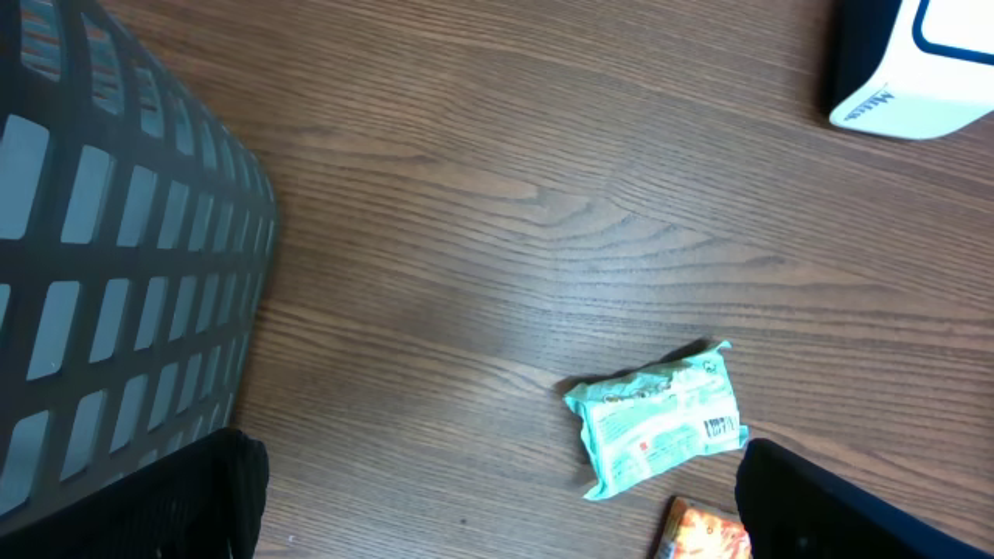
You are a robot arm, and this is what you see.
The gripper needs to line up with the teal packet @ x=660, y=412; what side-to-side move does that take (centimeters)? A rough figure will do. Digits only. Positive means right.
11

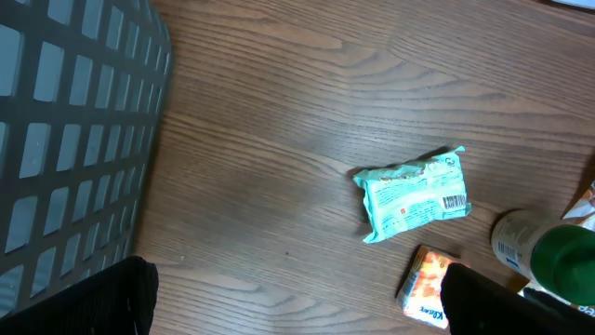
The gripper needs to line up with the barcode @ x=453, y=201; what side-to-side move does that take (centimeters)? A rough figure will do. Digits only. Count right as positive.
16

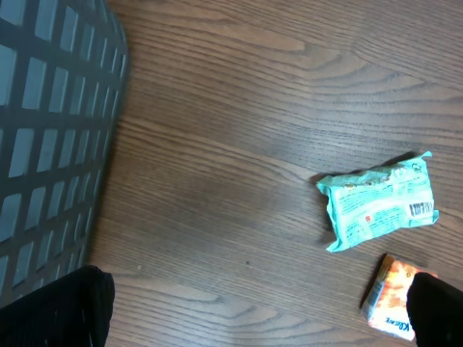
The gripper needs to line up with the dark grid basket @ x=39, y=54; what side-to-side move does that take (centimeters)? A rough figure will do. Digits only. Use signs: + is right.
-11

